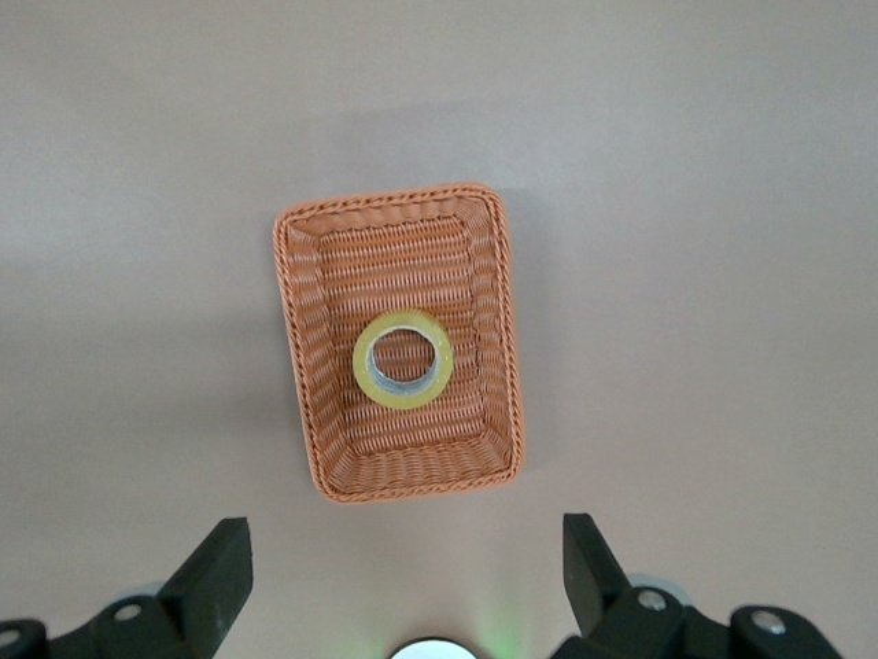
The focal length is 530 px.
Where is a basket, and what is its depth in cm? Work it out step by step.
Pixel: (364, 257)
Edges: (385, 193), (421, 495)
Size in pixels = √((421 − 385)² + (495 − 193)²) = 304 px
Real size ≈ 34.1 cm
Distance from the camera = focal length × real size ÷ size in pixels = 530 × 34.1 ÷ 304 = 59.5 cm
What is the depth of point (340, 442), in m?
0.648
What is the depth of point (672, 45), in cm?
58.1
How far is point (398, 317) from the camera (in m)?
0.595
